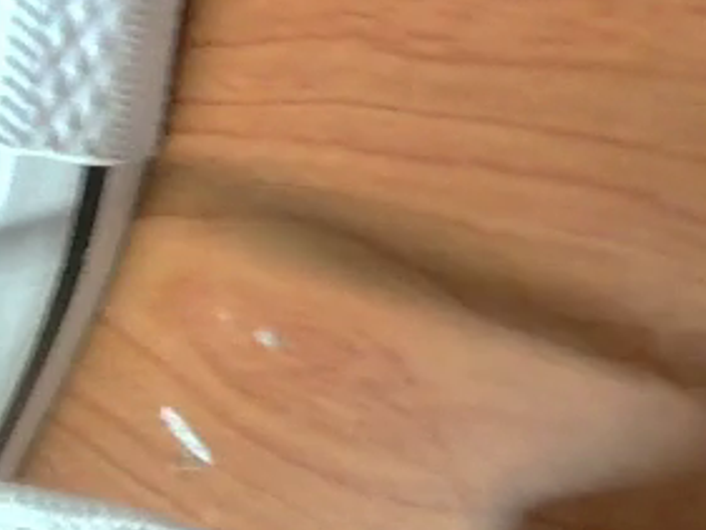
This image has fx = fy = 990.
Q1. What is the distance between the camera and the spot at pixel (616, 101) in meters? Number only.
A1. 0.089

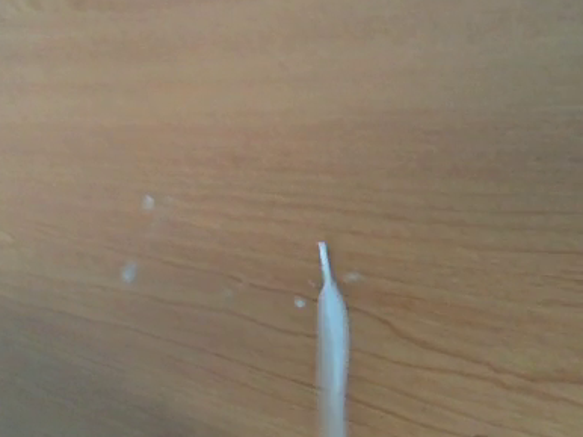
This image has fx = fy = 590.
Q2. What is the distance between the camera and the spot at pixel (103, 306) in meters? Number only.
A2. 0.303

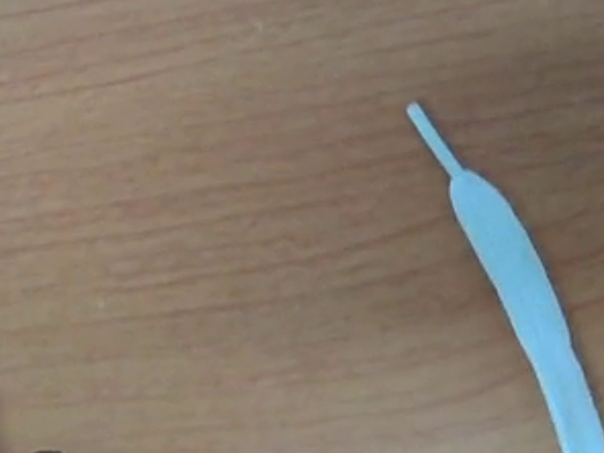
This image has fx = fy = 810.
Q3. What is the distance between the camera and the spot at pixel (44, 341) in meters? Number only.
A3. 0.203

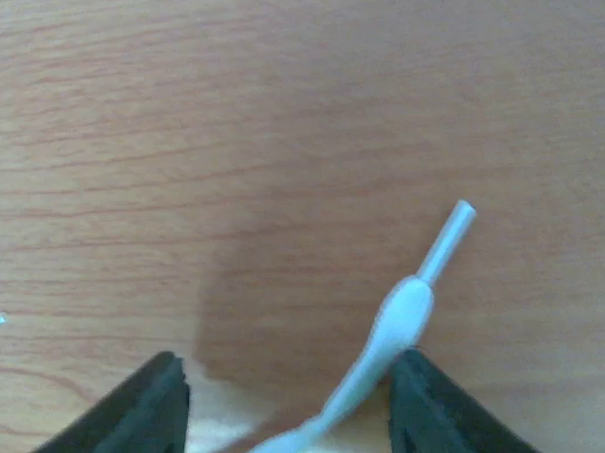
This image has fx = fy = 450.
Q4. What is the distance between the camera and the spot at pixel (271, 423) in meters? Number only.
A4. 0.103

